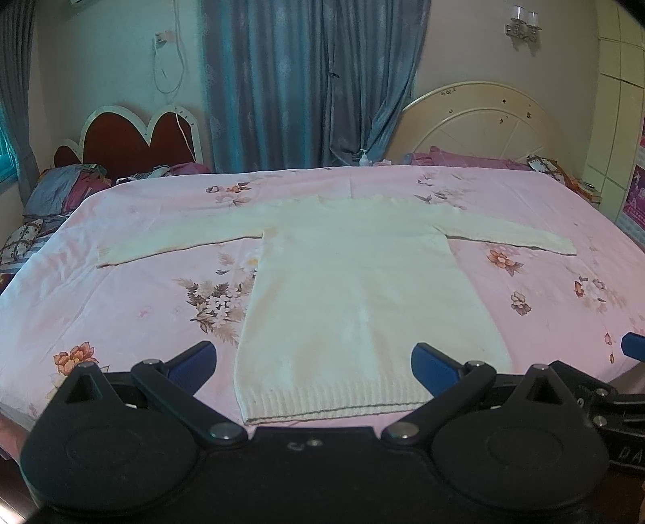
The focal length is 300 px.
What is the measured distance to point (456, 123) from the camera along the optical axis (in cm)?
177.2

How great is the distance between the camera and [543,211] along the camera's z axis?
2.312ft

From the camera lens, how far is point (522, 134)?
1768 millimetres

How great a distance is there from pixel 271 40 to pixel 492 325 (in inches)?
75.32

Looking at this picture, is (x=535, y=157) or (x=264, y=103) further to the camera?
(x=535, y=157)

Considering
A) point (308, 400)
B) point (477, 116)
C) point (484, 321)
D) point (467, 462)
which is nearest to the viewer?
point (467, 462)

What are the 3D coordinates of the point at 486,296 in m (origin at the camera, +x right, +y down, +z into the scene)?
(0.294, 0.039, 0.454)

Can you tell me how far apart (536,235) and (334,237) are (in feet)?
1.690

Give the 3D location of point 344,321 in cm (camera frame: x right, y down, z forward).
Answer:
(4.2, 6.8, 42.4)

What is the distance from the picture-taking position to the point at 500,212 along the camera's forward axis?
27.41 inches

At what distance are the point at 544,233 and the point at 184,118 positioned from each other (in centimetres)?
207.0

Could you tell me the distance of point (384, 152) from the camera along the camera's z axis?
186.1 centimetres

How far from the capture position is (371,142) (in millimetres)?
1853

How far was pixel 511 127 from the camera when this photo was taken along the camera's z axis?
174.5cm

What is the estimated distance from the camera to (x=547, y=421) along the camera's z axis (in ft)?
0.168

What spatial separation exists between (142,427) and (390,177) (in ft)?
2.998

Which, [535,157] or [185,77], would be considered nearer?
[185,77]

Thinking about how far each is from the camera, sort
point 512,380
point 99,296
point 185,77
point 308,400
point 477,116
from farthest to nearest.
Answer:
point 477,116 > point 185,77 > point 99,296 > point 308,400 > point 512,380

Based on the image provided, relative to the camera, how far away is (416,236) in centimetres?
60.0

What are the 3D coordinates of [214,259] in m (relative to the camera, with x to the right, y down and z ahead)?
(-0.192, -0.027, 0.554)

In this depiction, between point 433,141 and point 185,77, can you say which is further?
point 433,141

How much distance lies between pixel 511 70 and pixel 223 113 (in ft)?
6.954

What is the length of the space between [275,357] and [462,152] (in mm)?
2151
